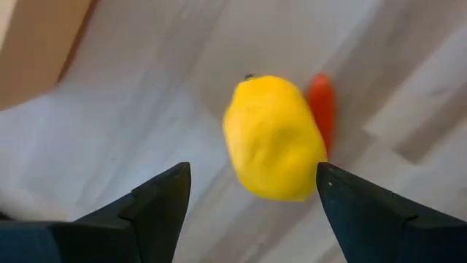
What width must the gripper clear to close on the yellow lemon?
4.3 centimetres.
Before I go further, how long is the yellow lemon?
6.3 centimetres.
